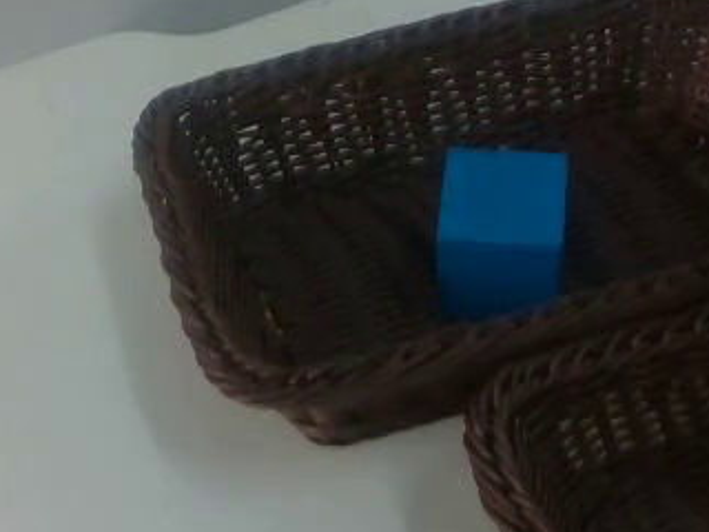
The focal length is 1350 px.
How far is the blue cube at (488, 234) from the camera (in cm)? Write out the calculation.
Actual span: about 4.9 cm
Edges: (437, 232), (563, 238)
Span in the image = sqrt((563 - 437)^2 + (238 - 232)^2) = 126 px
Depth = focal length * actual span / span in the image = 1350 * 4.9 / 126 = 52.5 cm
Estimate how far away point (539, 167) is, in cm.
54.8
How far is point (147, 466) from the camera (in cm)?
54.9
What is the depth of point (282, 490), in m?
0.537
